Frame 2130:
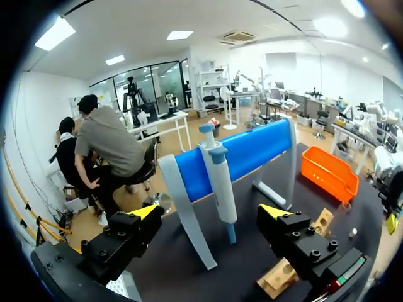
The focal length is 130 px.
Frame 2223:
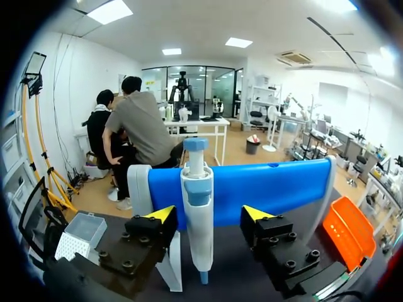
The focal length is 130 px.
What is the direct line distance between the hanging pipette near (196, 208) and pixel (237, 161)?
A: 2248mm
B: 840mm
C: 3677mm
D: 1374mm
A
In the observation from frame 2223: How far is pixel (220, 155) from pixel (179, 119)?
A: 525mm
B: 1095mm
B
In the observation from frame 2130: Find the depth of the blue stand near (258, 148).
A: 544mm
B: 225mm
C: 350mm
B
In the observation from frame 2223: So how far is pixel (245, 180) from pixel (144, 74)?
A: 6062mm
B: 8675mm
A
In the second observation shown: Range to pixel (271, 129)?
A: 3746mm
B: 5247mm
A
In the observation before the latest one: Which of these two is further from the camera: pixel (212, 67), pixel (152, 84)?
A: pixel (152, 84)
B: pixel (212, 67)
A
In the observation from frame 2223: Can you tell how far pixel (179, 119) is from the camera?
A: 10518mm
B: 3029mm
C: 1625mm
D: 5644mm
C
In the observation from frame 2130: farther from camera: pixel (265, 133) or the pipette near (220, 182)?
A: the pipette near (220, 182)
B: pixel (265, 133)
B
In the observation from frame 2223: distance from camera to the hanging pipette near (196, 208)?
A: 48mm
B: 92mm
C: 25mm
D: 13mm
B
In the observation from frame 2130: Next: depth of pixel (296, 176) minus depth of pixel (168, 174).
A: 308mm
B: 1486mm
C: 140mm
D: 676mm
A
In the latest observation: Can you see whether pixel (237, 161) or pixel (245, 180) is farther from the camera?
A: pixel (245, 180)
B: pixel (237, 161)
B
